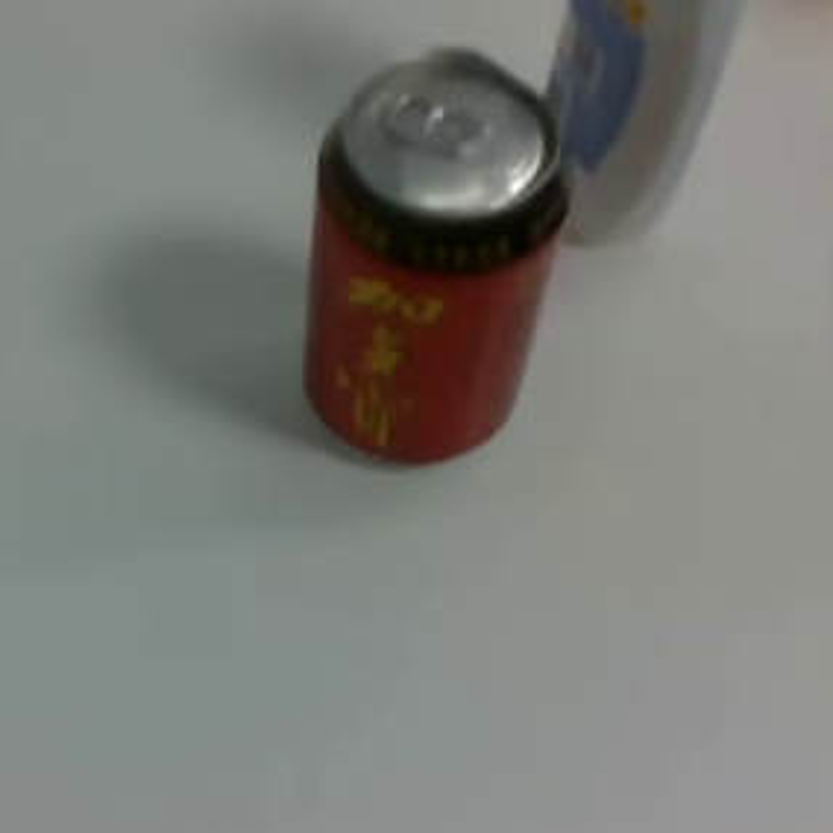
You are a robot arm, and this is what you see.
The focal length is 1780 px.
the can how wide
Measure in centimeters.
5.9
